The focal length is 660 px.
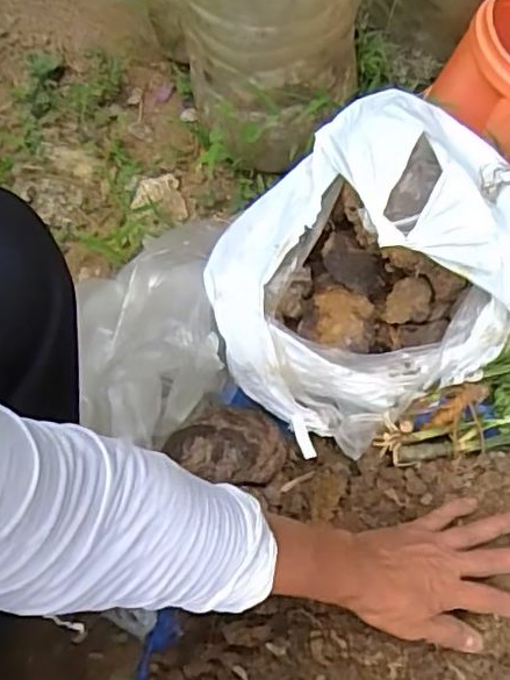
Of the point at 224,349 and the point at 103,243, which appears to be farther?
the point at 103,243

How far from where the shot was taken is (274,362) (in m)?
0.626

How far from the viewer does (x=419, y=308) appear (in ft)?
2.082

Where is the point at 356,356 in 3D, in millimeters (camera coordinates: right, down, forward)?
(96, 14, 609)

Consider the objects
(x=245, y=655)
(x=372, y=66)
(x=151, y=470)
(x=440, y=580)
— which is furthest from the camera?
(x=372, y=66)

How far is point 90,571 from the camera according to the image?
33.9cm

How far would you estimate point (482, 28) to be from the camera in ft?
2.053

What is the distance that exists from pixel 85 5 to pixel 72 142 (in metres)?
0.228

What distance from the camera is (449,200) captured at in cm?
55.0

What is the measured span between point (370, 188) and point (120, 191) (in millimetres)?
369

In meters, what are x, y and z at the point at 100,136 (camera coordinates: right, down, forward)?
(-0.208, -0.278, 0.895)

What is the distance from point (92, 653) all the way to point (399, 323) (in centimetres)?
41.5

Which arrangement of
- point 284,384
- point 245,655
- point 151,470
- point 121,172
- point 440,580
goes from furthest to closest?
1. point 121,172
2. point 284,384
3. point 245,655
4. point 440,580
5. point 151,470

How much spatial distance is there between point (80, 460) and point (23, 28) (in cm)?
84.3

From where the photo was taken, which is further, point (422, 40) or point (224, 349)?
point (422, 40)

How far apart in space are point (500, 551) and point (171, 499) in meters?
0.313

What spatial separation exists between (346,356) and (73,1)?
0.700 m

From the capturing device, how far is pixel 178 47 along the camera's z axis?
839 mm

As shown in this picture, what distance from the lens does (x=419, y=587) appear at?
20.09 inches

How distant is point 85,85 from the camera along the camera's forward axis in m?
0.912

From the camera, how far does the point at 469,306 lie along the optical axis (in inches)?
23.89

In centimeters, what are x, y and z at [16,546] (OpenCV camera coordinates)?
(-9.9, 8.6, 29.3)
